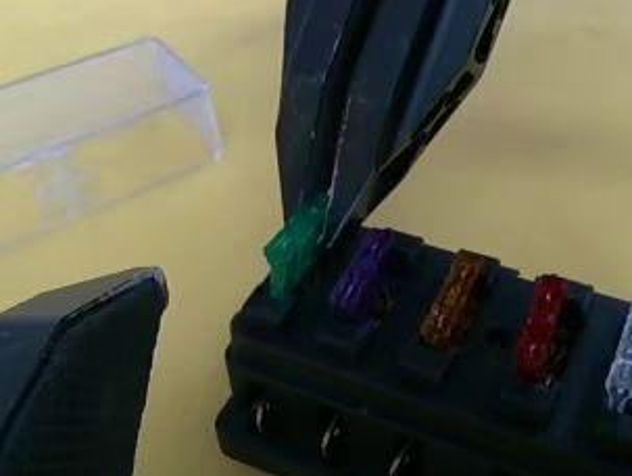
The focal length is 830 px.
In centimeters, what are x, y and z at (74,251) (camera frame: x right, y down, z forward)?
(-6.0, 0.3, 20.8)

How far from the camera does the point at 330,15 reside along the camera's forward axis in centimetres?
14.2

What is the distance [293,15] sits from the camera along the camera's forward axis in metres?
0.147

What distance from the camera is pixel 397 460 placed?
149 millimetres

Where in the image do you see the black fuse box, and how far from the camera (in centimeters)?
(491, 412), 13.7 centimeters

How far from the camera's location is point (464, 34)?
0.135 meters

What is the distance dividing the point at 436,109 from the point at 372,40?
0.016 m

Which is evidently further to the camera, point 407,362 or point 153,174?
point 153,174

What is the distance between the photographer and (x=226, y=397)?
17.8 cm

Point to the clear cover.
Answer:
(15, 157)

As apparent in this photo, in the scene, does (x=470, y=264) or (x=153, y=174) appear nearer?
(x=470, y=264)

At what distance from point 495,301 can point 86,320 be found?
0.092 metres

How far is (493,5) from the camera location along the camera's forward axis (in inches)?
5.43

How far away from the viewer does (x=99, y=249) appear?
0.685 feet

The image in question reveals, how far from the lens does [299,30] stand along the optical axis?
0.479 ft

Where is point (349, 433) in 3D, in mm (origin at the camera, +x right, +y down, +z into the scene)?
(6, 36, 154)

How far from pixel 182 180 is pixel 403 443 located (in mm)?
107
